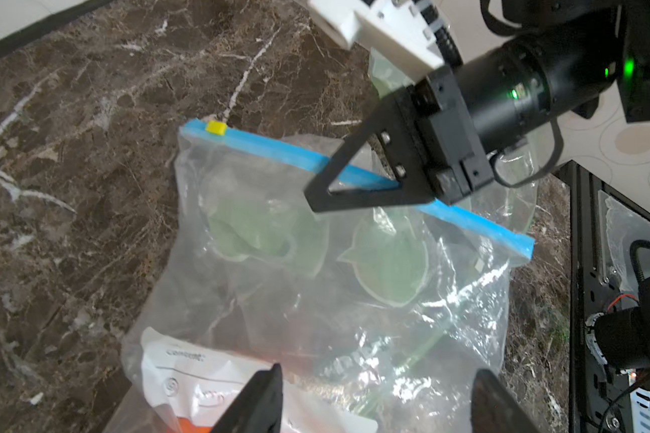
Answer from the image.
> Please estimate the fingertips' distance from the blue zip strip at (260, 146).
18 cm from the fingertips.
